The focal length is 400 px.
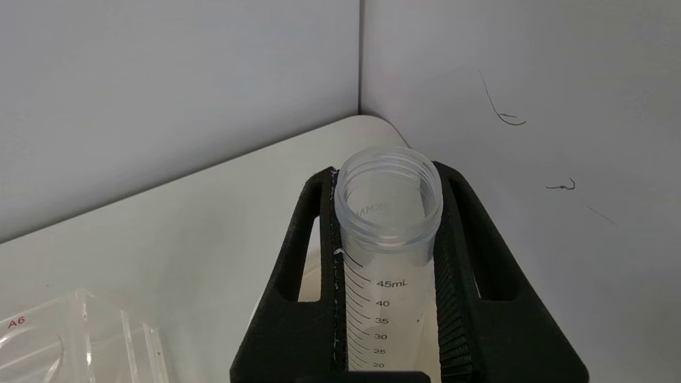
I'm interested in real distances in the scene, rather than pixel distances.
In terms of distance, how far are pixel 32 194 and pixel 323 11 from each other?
219 millimetres

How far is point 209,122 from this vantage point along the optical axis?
0.279 meters

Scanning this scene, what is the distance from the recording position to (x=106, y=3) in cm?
19.7

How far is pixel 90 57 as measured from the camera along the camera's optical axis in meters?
0.212

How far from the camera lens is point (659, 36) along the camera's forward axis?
0.106m

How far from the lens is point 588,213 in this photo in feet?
0.502

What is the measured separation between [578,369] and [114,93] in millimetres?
253

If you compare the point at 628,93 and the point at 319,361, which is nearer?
the point at 319,361

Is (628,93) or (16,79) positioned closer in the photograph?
(628,93)

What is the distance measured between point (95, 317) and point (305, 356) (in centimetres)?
21.4

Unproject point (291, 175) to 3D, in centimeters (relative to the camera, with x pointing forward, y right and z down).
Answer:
(29.0, -3.5, -1.2)

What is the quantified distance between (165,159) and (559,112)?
0.248 meters

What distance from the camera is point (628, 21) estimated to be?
0.112 metres

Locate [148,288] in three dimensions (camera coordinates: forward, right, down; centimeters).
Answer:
(24.6, -11.7, 5.9)

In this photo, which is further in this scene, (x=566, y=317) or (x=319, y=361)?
(x=566, y=317)

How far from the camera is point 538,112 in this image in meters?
0.157

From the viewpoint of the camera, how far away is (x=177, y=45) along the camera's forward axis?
0.228 metres
